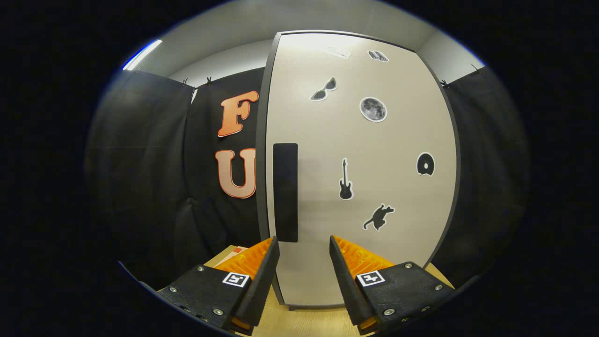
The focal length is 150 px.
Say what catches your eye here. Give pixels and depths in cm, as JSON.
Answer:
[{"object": "tall black handle", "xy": [286, 191], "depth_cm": 20.1}, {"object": "shoe cabinet", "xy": [355, 155], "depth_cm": 19.6}]

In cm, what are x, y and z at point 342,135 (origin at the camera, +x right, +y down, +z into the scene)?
(5.3, -6.1, 19.6)

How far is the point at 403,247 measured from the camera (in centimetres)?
19.5

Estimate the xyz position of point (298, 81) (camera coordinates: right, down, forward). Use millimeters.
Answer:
(-7, -166, 197)

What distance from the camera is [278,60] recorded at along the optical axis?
7.79 inches

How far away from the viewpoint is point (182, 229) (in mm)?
720

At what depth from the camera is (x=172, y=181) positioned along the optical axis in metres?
0.757

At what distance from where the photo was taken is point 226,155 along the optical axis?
0.822m

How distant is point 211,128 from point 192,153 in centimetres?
25.5

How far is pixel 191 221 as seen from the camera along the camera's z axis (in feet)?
2.618

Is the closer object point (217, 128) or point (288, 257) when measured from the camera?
point (288, 257)

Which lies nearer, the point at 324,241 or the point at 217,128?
the point at 324,241

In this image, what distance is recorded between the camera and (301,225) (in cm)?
20.7

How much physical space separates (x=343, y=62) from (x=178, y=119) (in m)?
1.209

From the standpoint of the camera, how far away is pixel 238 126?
0.811 metres

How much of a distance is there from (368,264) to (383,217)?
0.435 feet

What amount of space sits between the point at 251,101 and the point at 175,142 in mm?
643
